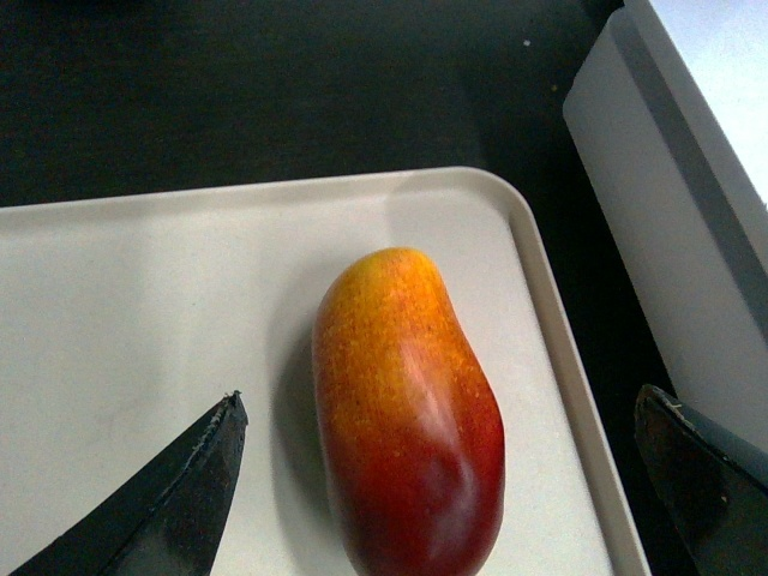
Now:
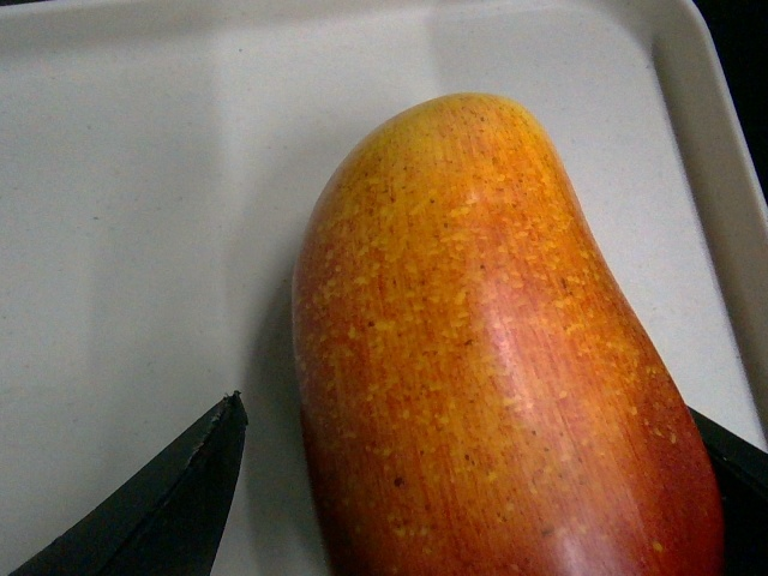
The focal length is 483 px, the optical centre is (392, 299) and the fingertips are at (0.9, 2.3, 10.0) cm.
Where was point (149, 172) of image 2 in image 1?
[226, 279]
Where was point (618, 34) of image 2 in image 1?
[490, 211]
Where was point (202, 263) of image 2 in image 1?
[254, 328]
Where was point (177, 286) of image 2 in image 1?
[239, 340]
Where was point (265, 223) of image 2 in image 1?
[292, 307]
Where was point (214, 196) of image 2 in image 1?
[263, 292]
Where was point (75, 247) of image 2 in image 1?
[181, 319]
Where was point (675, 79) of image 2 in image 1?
[520, 235]
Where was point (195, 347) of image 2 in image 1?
[247, 375]
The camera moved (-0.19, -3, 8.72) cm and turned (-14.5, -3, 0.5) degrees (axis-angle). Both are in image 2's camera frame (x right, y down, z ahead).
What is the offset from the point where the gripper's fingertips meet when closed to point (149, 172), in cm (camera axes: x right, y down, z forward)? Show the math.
Same point in image 1: (226, 279)
Lens distortion: small
With the camera's turn undone = (226, 279) rotated by (14.5, 3, -0.5) degrees = (247, 155)
Shift in x = 247 − 149 = 98 px
Pixels from centre = 247 − 392 = -145 px
Depth = (focal length × move right − pixels from centre × move ahead) / shift = (483 × (-0.19) − (-145) × 8.72) / 98 = (-91.77 − (-1264.4)) / 98 = 1172.63 / 98 = 12.0 cm
Right of the camera = (x − centre x) × depth / focal length = (149 − 392) × 12.0 / 483 = -6.0 cm
Down from the camera = (y − centre y) × depth / focal length = (172 − 299) × 12.0 / 483 = -3.2 cm
Offset = (right, down, depth) − fingertips = (-6.0, -3.2, 12.0) − (0.9, 2.3, 10.0) = (-6.9, -5.5, 2.0) cm
Between the fingers? no
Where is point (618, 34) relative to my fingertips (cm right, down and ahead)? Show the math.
Same point in image 1: (490, 211)
Lens distortion: small
With the camera's turn undone = (490, 211) rotated by (14.5, 3, -0.5) degrees = (525, 72)
Shift in x = 525 − 618 = -93 px
Pixels from centre = 525 − 392 = 133 px
Depth = (focal length × move right − pixels from centre × move ahead) / shift = (483 × (-0.19) − 133 × 8.72) / (-93) = (-91.77 − 1159.76) / (-93) = -1251.53 / (-93) = 13.5 cm
Right of the camera ≈ 6.4 cm
Down from the camera ≈ -7.6 cm
Offset = (right, down, depth) − fingertips = (6.4, -7.6, 13.5) − (0.9, 2.3, 10.0) = (5.5, -9.9, 3.5) cm
Between the fingers? no
